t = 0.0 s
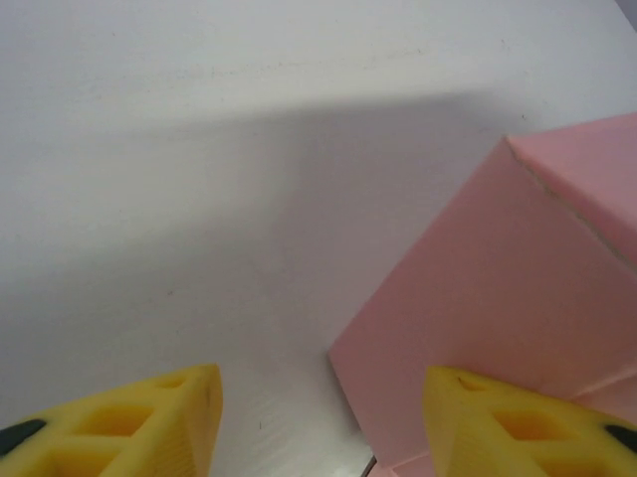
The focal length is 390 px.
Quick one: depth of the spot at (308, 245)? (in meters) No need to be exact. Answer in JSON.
{"value_m": 0.15}
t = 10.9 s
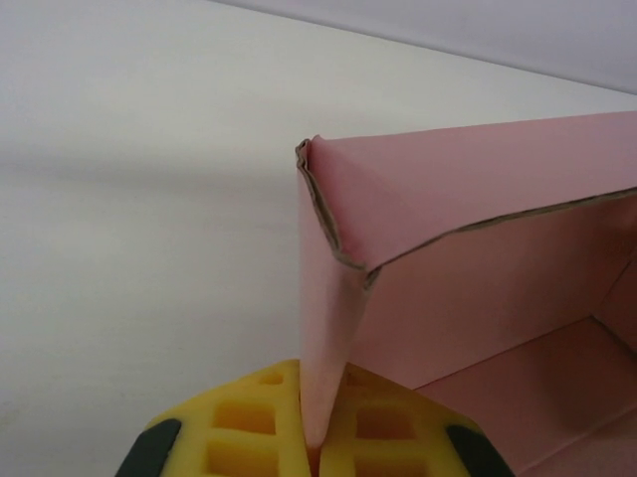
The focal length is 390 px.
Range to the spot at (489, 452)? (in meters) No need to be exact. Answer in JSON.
{"value_m": 0.06}
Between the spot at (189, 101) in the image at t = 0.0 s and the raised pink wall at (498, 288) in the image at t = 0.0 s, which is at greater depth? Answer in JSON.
{"value": "spot at (189, 101) in the image at t = 0.0 s"}
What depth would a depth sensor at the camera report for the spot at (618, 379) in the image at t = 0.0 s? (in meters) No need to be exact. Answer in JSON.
{"value_m": 0.06}
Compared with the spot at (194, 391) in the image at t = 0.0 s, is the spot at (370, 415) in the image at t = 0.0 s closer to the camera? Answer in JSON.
{"value": false}
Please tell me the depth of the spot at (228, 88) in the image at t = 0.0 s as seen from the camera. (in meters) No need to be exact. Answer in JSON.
{"value_m": 0.16}
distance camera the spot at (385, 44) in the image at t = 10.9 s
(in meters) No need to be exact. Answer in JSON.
{"value_m": 0.43}
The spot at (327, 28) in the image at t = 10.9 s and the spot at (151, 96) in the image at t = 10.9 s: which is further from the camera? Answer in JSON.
{"value": "spot at (327, 28) in the image at t = 10.9 s"}
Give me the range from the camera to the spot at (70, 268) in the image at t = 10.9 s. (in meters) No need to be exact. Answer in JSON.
{"value_m": 0.21}
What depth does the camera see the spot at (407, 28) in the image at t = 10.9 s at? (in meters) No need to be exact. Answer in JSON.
{"value_m": 0.46}
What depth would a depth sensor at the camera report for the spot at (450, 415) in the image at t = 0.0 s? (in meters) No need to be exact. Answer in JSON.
{"value_m": 0.07}
